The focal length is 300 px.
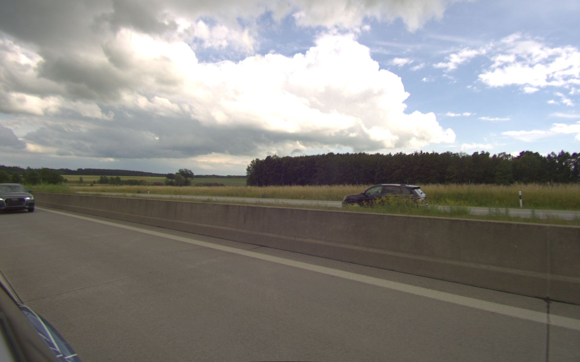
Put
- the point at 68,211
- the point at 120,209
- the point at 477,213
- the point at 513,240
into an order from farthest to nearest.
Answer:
1. the point at 68,211
2. the point at 120,209
3. the point at 477,213
4. the point at 513,240

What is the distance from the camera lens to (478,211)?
19.3 feet

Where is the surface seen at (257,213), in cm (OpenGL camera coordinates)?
(-69, -79, -734)

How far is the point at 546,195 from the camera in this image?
21310mm

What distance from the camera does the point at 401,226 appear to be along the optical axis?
5.06 meters

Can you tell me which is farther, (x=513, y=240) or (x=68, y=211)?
(x=68, y=211)

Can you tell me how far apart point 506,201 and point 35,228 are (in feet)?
45.0

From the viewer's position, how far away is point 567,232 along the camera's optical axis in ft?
12.3

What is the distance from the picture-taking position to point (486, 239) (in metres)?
4.26

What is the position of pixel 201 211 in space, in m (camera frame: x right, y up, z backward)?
(-2.47, -0.90, -8.91)

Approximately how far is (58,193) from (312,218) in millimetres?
22276

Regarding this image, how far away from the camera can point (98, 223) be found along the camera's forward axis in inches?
460

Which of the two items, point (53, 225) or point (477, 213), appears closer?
point (477, 213)

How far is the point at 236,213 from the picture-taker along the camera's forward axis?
7.88m

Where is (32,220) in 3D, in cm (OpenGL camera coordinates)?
(-1080, -169, -1284)

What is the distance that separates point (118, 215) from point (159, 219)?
3.55m

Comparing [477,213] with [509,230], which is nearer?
[509,230]

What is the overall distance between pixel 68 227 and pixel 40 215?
6.32 meters

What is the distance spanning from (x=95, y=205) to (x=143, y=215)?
17.6 ft

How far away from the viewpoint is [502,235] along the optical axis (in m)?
4.14

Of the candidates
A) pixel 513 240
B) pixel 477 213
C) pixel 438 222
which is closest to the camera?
pixel 513 240

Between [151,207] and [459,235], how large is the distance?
9.94 m

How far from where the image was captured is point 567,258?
12.2 feet
